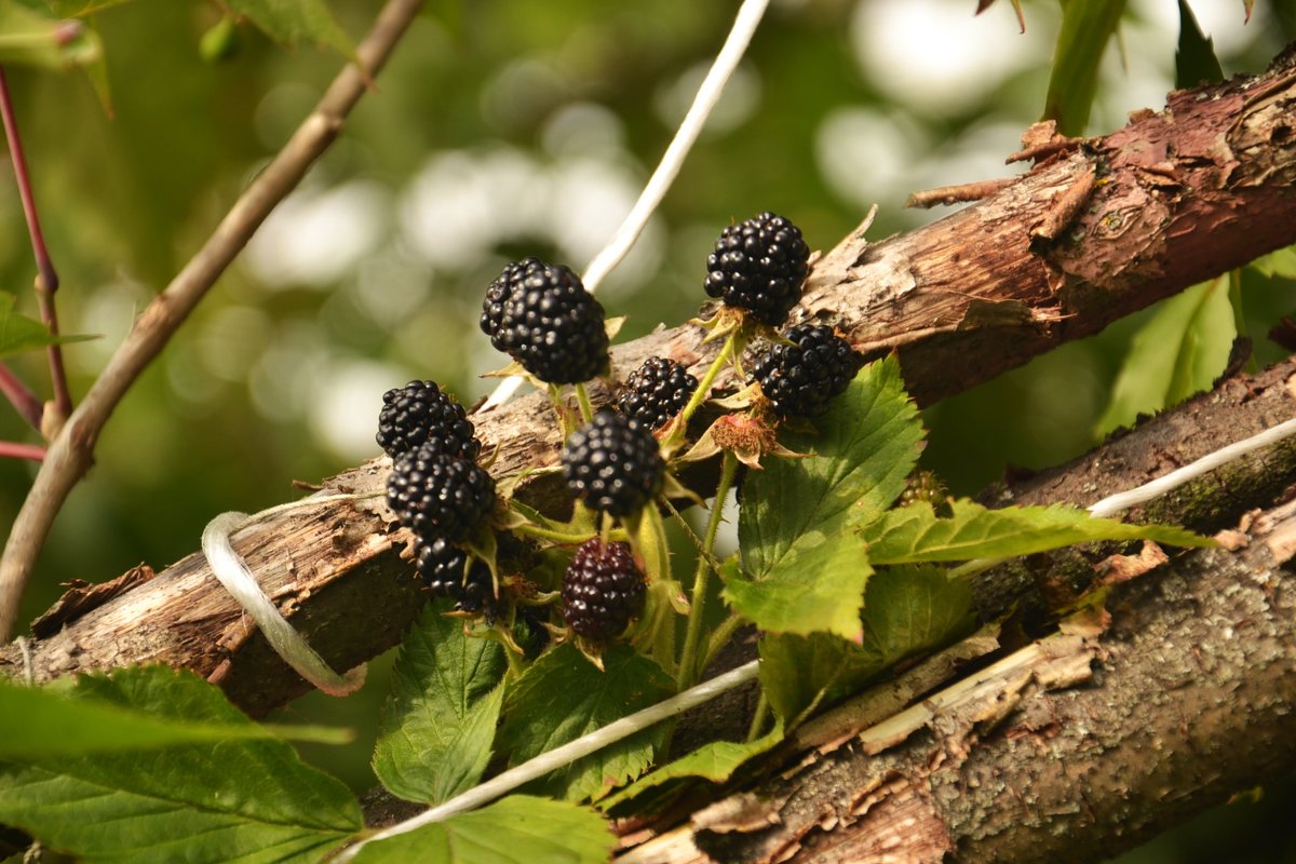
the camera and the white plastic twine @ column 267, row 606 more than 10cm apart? yes
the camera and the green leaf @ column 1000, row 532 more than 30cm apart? no
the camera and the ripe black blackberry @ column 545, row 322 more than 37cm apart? no
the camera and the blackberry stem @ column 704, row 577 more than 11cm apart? yes
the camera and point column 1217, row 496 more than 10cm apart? yes
